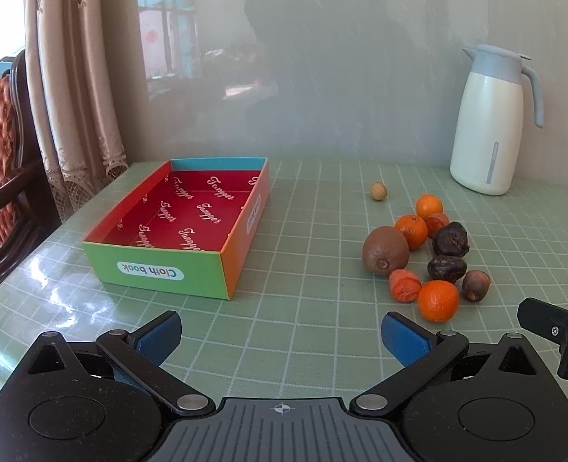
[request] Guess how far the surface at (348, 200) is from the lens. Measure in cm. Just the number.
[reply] 44.8
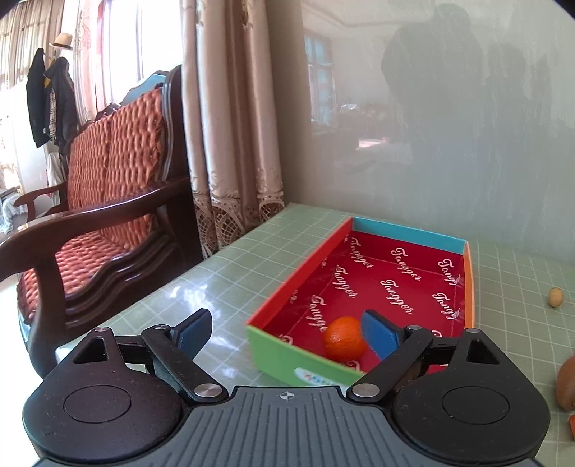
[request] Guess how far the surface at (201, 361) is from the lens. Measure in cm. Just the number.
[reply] 22.9
